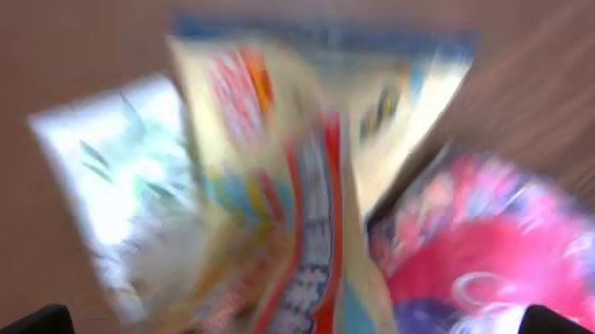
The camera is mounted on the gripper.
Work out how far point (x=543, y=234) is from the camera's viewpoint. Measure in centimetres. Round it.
17 centimetres or so.
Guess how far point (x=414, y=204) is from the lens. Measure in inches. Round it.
Estimated at 7 inches.
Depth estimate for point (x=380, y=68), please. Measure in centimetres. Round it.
Depth: 21 centimetres.
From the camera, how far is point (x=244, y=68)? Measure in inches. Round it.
That's 9 inches.
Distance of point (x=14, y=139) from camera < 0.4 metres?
Yes.
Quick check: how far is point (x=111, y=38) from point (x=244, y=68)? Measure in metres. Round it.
It's about 0.07 metres.
